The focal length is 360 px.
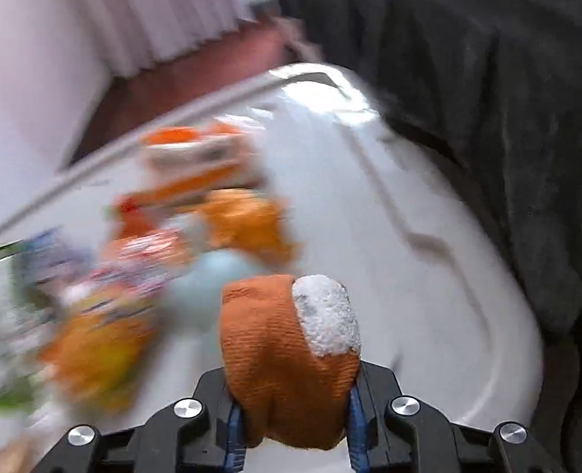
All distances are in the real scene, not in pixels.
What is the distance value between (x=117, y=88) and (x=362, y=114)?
1.906m

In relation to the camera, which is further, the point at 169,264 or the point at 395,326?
the point at 169,264

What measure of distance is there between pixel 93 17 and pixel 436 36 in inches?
81.45

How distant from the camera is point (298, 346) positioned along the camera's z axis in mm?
86

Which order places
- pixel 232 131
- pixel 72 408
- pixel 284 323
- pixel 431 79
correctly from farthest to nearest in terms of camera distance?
pixel 232 131 → pixel 431 79 → pixel 72 408 → pixel 284 323

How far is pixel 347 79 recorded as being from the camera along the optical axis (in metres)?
0.367

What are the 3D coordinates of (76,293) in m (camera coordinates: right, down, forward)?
(-0.173, 0.044, 0.248)

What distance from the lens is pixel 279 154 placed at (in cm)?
32.8

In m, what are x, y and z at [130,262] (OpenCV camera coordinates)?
(-0.117, 0.018, 0.242)

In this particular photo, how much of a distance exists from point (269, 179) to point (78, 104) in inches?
60.29

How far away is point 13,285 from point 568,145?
37.7cm

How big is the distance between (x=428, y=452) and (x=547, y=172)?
0.529ft

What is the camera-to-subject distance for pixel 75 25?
4.645 ft

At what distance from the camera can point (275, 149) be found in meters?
0.335

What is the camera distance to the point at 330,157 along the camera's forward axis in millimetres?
306

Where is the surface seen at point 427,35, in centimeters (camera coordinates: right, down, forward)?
(9.9, -15.0, 22.0)

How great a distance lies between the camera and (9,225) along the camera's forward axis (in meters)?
0.446

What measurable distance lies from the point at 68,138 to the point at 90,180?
3.619ft

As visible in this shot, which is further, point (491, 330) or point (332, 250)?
point (332, 250)

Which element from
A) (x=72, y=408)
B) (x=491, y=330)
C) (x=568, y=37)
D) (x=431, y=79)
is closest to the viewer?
(x=568, y=37)

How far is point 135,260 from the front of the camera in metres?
0.243

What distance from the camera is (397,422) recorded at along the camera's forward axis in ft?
0.229

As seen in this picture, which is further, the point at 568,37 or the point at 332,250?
the point at 332,250
